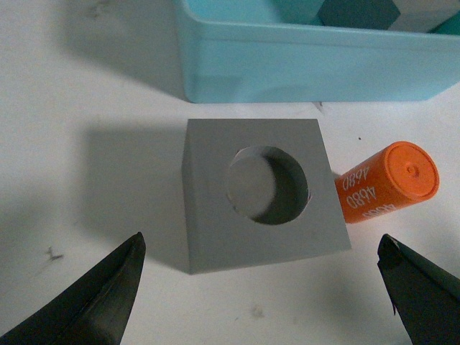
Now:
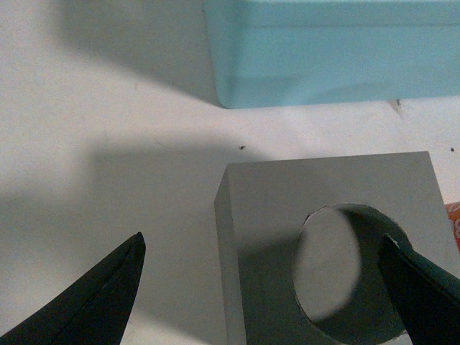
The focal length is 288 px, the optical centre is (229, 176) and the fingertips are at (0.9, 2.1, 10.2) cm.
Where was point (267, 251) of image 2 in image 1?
[212, 169]
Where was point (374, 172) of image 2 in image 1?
[281, 129]
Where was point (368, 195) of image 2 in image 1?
[277, 141]
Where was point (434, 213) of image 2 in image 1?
[319, 155]
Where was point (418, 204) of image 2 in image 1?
[309, 149]
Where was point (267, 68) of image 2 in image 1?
[218, 70]
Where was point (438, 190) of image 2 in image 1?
[322, 143]
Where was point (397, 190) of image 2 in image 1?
[296, 140]
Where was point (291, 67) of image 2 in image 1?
[235, 70]
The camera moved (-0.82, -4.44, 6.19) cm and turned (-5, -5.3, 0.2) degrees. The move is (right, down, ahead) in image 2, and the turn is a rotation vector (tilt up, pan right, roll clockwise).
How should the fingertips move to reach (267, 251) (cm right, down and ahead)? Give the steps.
In image 1: (212, 169)
Lens distortion: small
With the camera's turn undone = (212, 169) rotated by (5, 5.3, -0.2) degrees = (239, 144)
Disparity in y = 144 - 251 = -107 px
Pixels from centre = 144 - 176 = -32 px
Depth = (focal length * move down - pixels from centre * move ahead) / disparity = (288 * (-4.44) - (-32) * 6.19) / (-107) = (-1278.72 - (-198.08)) / (-107) = -1080.64 / (-107) = 10.1 cm
Right of the camera = (x - centre x) * depth / focal length = (267 - 229) * 10.1 / 288 = 1.3 cm
Down from the camera = (y - centre y) * depth / focal length = (251 - 176) * 10.1 / 288 = 2.6 cm
From the fingertips = (right, down, depth) - fingertips = (1.3, 2.6, 10.1) - (0.9, 2.1, 10.2) = (0.4, 0.5, -0.1) cm
Between the fingers? yes
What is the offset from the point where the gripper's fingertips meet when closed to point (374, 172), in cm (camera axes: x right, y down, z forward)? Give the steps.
In image 1: (281, 129)
Lens distortion: small
With the camera's turn undone = (281, 129) rotated by (5, 5.3, -0.2) degrees = (310, 101)
Disparity in y = 101 - 172 = -71 px
Pixels from centre = 101 - 176 = -75 px
Depth = (focal length * move down - pixels from centre * move ahead) / disparity = (288 * (-4.44) - (-75) * 6.19) / (-71) = (-1278.72 - (-464.25)) / (-71) = -814.47 / (-71) = 11.5 cm
Right of the camera = (x - centre x) * depth / focal length = (374 - 229) * 11.5 / 288 = 5.8 cm
Down from the camera = (y - centre y) * depth / focal length = (172 - 176) * 11.5 / 288 = -0.2 cm
From the fingertips = (right, down, depth) - fingertips = (5.8, -0.2, 11.5) - (0.9, 2.1, 10.2) = (4.9, -2.3, 1.3) cm
Between the fingers? no
